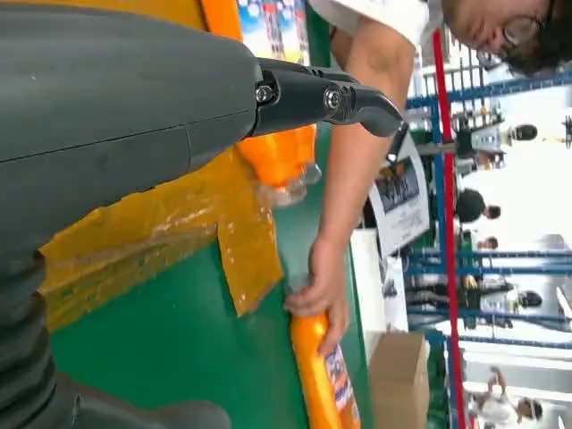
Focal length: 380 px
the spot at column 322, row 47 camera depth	29.8 inches.
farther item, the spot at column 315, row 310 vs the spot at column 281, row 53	The spot at column 315, row 310.
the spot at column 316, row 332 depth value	20.6 inches.
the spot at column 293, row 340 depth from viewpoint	21.4 inches.
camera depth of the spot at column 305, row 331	20.6 inches.
